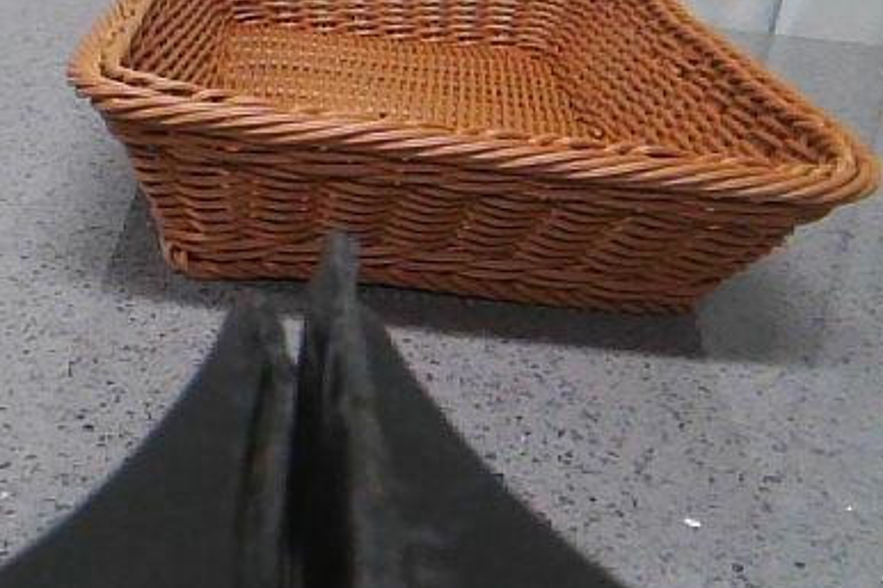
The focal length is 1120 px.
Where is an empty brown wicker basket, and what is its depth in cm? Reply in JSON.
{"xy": [472, 147], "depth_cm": 30.6}
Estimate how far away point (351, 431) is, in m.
0.09
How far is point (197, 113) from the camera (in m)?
0.30
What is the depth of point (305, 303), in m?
0.35
